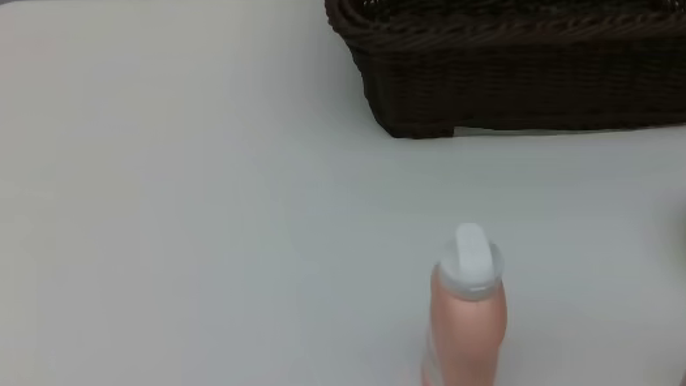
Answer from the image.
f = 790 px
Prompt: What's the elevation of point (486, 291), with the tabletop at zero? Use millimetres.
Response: 100 mm

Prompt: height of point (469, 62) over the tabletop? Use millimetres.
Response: 76 mm

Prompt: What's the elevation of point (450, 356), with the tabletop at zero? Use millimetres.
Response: 65 mm

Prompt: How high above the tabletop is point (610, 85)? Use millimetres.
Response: 51 mm

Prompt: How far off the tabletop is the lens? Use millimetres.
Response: 370 mm

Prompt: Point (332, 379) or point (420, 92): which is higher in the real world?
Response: Point (420, 92)

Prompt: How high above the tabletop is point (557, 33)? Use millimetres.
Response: 101 mm

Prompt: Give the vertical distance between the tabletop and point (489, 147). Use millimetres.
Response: 0 mm

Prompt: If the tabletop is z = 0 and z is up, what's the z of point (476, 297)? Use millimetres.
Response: 97 mm

